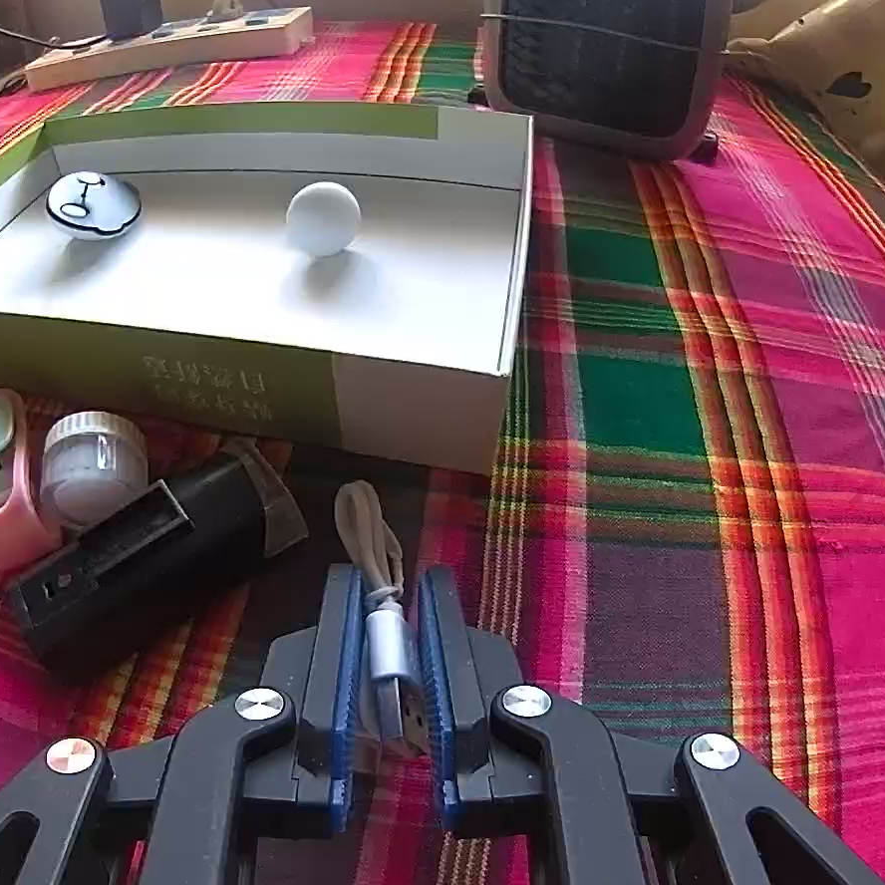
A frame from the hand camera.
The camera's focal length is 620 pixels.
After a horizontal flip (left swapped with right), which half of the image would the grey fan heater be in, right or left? left
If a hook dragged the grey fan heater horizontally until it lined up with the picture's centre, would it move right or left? left
